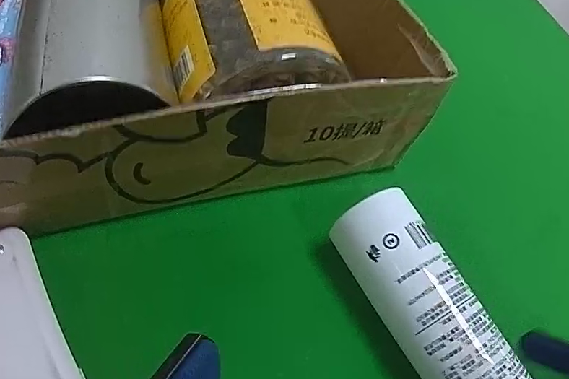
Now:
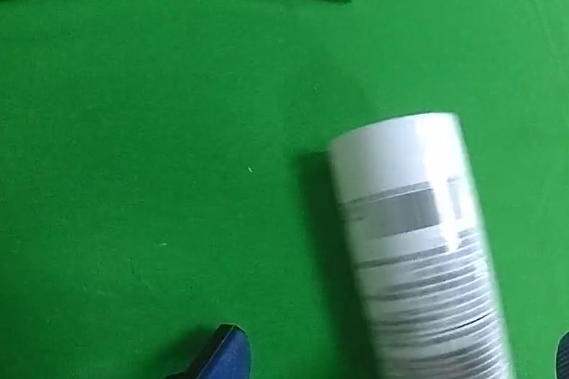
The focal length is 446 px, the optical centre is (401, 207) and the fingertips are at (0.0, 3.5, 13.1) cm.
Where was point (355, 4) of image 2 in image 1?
[398, 169]
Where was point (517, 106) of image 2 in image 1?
[536, 209]
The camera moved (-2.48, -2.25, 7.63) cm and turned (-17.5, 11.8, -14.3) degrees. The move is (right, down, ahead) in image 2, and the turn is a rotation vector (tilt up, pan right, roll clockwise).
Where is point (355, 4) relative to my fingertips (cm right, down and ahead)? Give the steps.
Match in image 1: (398, 169)
Lens distortion: too large to triangulate
Depth ≈ 17.9 cm
Right of the camera ≈ -2.0 cm
Down from the camera ≈ -8.8 cm
From the fingertips = (right, down, depth) - fingertips = (-2.0, -8.8, 17.9) - (0.0, 3.5, 13.1) = (-2.0, -12.3, 4.8) cm
Between the fingers? no
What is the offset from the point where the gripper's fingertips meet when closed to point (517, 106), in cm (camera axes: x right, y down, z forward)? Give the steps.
Match in image 1: (536, 209)
Lens distortion: small
Corrected for the turn = (536, 209) rotated by (17.5, -11.8, 14.3) degrees = (456, 95)
Shift in x = 456 - 517 = -61 px
Pixels from centre = 456 - 401 = 55 px
Depth = (focal length * move right - pixels from centre * move ahead) / shift = (446 * (-2.48) - 55 * 7.63) / (-61) = (-1106.08 - 419.65) / (-61) = -1525.73 / (-61) = 25.0 cm
Right of the camera ≈ 6.8 cm
Down from the camera ≈ -5.9 cm
From the fingertips = (right, down, depth) - fingertips = (6.8, -5.9, 25.0) - (0.0, 3.5, 13.1) = (6.8, -9.4, 11.9) cm
Between the fingers? no
